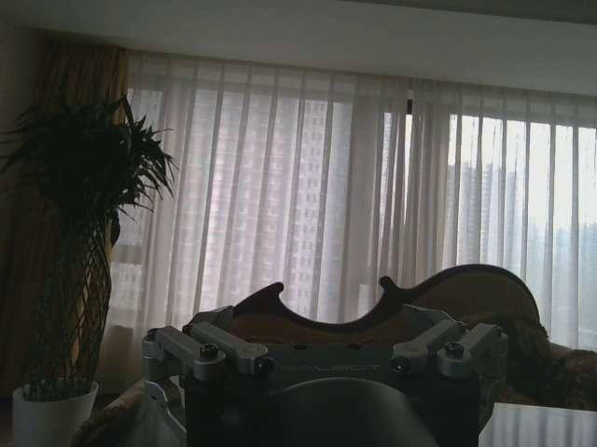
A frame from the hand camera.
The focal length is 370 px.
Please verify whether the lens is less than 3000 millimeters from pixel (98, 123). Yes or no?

yes

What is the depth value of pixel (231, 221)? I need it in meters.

2.465 meters

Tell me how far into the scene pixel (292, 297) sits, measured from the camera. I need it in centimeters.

243.2 centimeters

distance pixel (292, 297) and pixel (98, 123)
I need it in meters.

1.494 meters

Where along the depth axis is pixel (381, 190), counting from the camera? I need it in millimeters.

2521 millimeters

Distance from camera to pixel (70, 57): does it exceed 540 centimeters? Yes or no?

no

